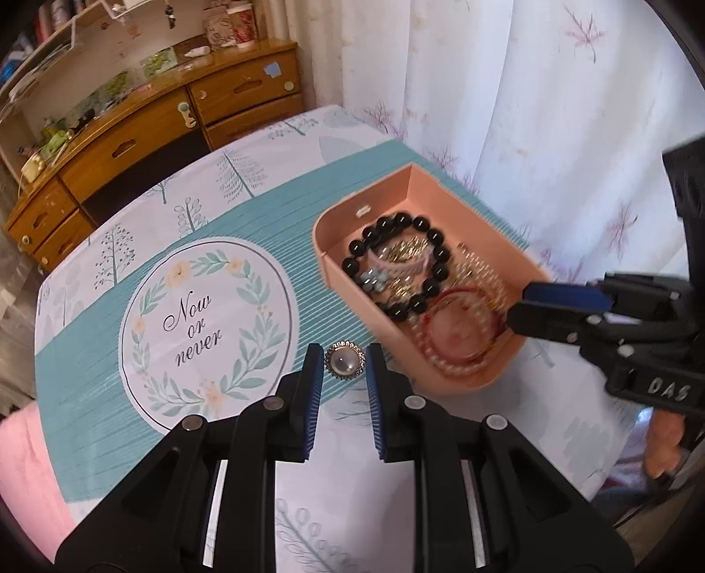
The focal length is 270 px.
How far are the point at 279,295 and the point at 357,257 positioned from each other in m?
0.075

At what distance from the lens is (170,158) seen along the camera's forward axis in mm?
661

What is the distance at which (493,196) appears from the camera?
0.371m

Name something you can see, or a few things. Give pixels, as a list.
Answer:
- ring (345, 359)
- matt peach plastic tray (365, 290)

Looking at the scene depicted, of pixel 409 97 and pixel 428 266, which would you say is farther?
pixel 409 97

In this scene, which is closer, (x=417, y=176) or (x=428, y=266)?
(x=428, y=266)

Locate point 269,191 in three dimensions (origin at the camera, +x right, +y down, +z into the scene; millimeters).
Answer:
(-91, -102, 302)

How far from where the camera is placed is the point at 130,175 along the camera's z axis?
0.605 metres

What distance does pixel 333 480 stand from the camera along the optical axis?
0.154m

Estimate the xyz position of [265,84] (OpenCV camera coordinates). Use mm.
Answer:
(-249, -592, 652)

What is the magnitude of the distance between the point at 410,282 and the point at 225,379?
6.83 inches

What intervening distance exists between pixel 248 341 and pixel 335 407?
0.293ft

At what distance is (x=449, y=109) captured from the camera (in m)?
0.388

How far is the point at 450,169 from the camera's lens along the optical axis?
1.718 feet

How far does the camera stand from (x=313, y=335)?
8.39 inches

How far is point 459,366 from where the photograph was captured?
0.186m

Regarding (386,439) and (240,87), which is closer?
(386,439)

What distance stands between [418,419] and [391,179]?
21.4 cm
